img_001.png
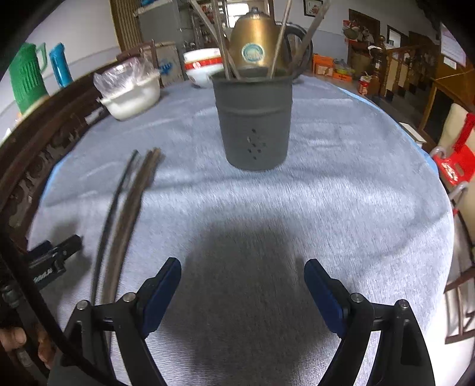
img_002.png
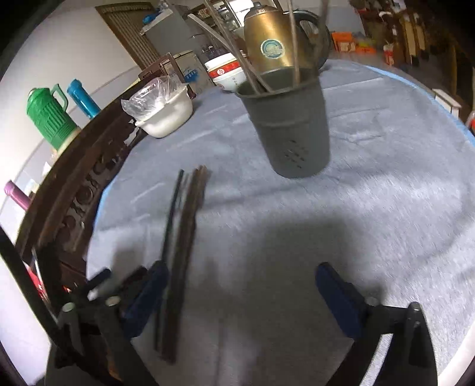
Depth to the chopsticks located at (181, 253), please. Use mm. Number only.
197
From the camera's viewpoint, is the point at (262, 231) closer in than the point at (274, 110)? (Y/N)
N
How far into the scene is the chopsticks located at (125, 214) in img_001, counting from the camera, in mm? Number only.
171
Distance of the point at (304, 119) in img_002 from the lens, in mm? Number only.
129
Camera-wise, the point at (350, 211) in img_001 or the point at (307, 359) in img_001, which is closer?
point at (307, 359) in img_001
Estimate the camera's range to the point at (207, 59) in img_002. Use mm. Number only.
1969
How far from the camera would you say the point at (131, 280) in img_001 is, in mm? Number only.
131
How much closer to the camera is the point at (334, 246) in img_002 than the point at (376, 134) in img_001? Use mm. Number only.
101
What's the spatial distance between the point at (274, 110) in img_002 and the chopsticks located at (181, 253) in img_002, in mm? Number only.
173
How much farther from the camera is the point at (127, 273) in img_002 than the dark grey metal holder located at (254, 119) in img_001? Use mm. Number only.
73
